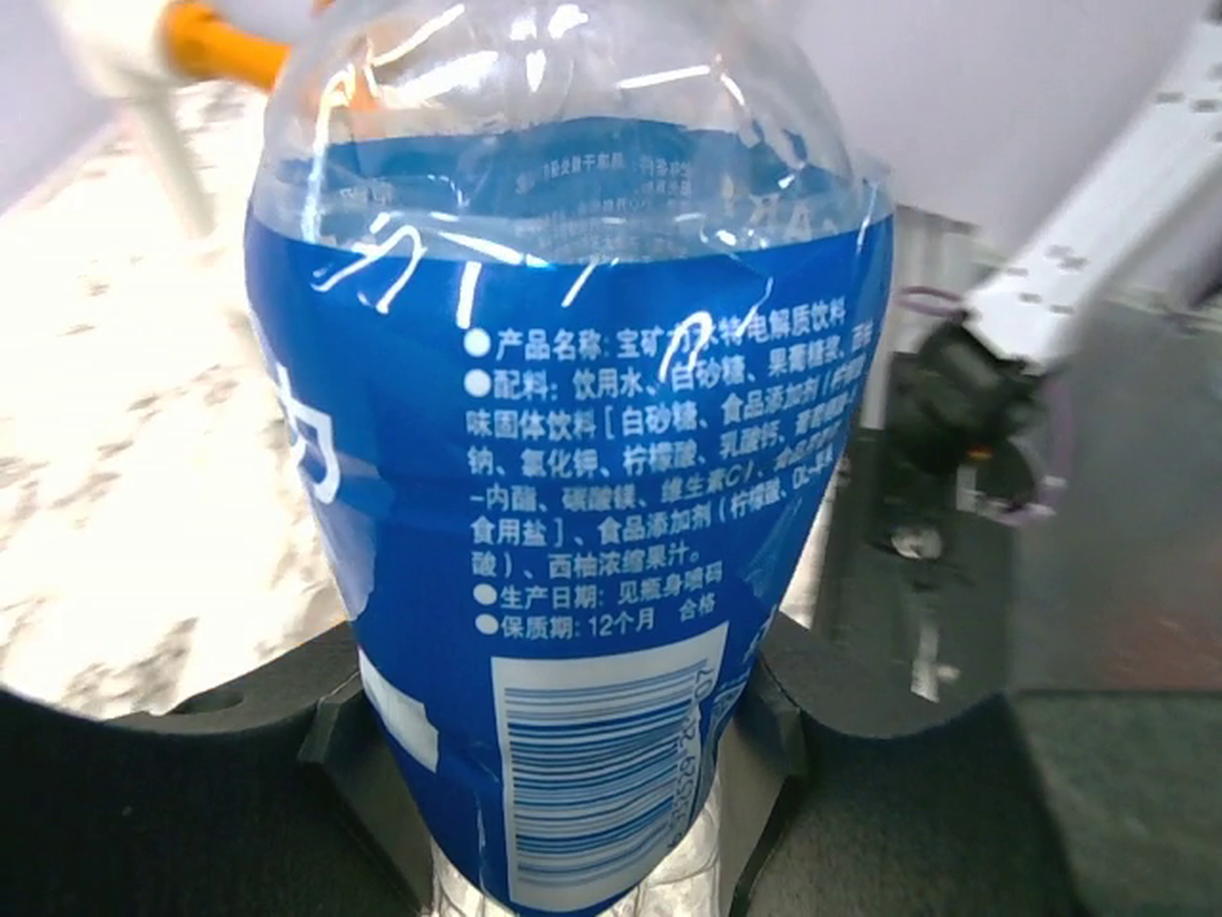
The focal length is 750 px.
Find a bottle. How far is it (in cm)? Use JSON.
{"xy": [569, 243], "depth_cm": 5.5}
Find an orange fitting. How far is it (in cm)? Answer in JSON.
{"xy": [205, 46], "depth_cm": 29.9}
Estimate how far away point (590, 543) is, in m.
0.061
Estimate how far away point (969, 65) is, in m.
0.643
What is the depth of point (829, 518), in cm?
57.1
